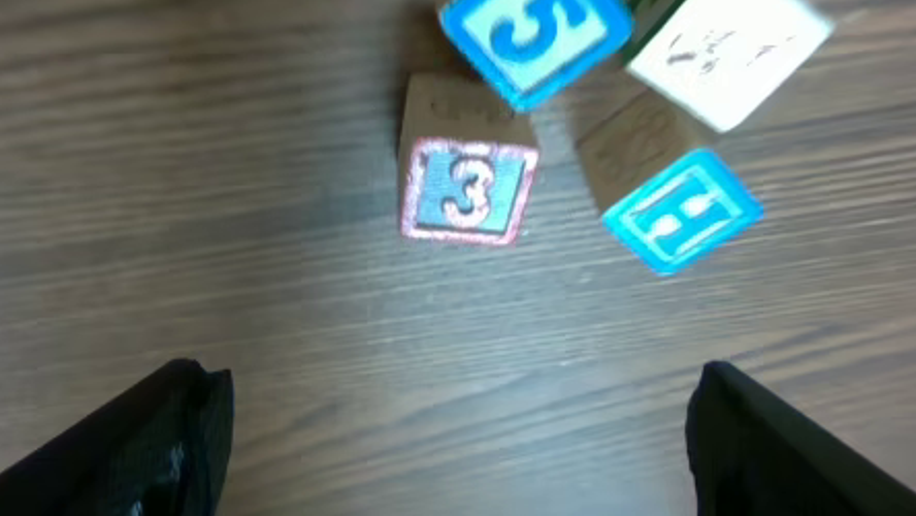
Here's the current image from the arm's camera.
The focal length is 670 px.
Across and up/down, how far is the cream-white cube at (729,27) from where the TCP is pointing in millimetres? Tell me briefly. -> 61 mm right and 37 mm up, roughly.
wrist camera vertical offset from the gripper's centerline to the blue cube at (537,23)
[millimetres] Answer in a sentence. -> Jog 38 mm up.
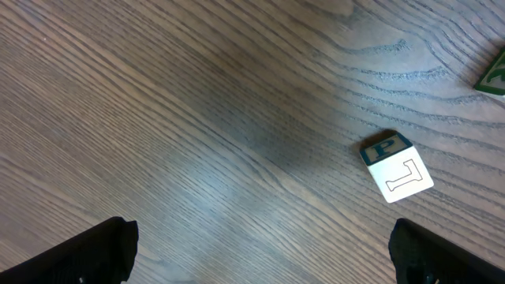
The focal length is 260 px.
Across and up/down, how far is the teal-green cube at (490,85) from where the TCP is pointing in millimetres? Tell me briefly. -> 137 mm right and 38 mm up, roughly.
